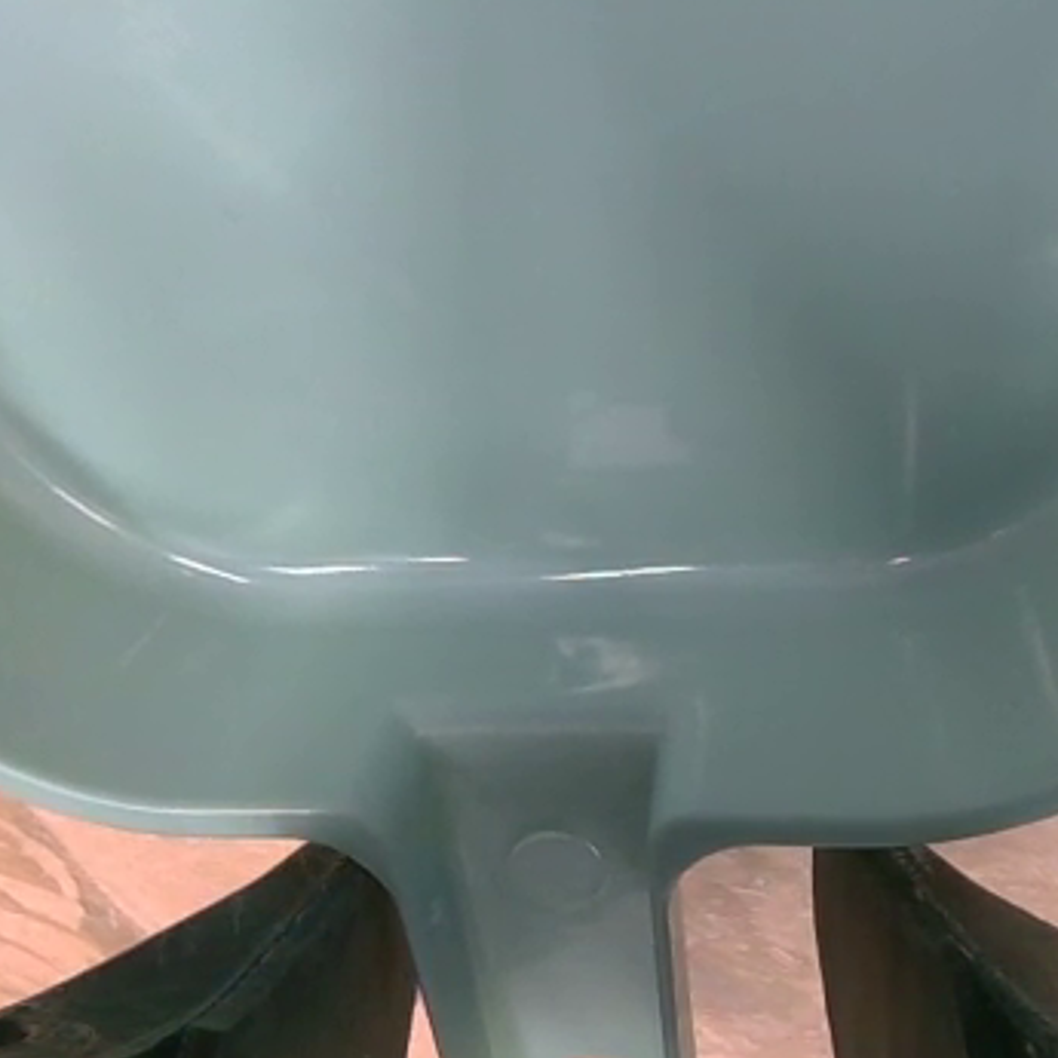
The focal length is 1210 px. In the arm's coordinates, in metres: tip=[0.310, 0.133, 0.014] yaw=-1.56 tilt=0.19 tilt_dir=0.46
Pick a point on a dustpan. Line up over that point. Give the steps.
Dustpan: at (605, 283)
Going straight down, the gripper lands at: (617, 813)
Error right in the image ≈ 0.000 m
Error up in the image ≈ 0.067 m
Image right, in the arm's axes = (cos(yaw), sin(yaw)) = (cos(-1.56), sin(-1.56)) = (0.011, -1.000)
Image up, in the arm's axes = (-sin(yaw), cos(yaw)) = (1.000, 0.011)
Move = error right × image right + error up × image up = 0.000 × (0.011, -1.000) + 0.067 × (1.000, 0.011) = (0.067, 0.001) m
Target = tip + move = (0.310, 0.133) + (0.067, 0.001) = (0.377, 0.134) m
Distance to move = √(0.067² + 0.001²) = 0.067 m
Lined up to begin with (within 0.02 m)? 0.067 ≥ 0.02, so no
